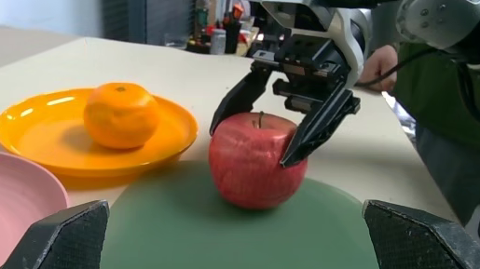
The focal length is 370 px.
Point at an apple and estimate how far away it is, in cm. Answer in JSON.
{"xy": [250, 141], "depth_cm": 27.0}
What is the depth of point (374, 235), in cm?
9.9
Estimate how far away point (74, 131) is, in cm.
39.2
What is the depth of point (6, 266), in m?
0.065
